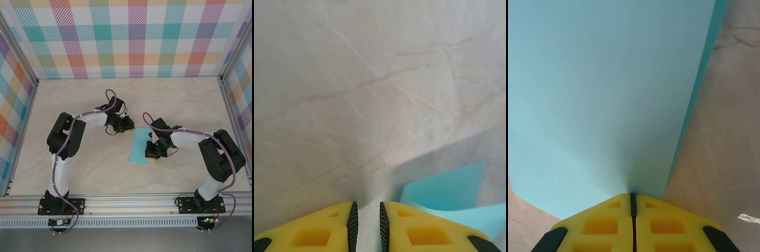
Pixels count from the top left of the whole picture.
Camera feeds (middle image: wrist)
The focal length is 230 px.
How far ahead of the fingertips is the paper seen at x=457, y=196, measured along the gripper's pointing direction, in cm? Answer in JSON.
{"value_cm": 4.4}

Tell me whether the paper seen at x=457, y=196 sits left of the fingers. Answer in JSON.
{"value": false}

